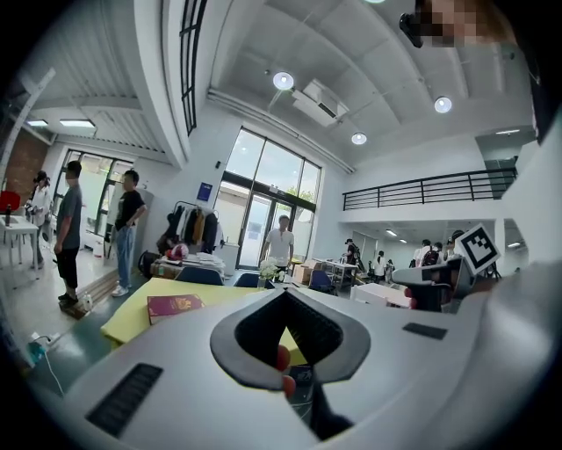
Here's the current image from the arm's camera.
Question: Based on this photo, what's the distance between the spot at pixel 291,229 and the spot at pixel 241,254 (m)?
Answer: Measured in 3D, the distance from the spot at pixel 291,229 to the spot at pixel 241,254 is 1.83 metres.

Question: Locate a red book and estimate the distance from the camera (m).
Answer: 173,304, 0.46 metres

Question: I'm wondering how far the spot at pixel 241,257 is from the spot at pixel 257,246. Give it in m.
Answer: The direct distance between the spot at pixel 257,246 and the spot at pixel 241,257 works out to 0.58 metres.

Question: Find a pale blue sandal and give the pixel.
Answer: There isn't a pale blue sandal in this view.

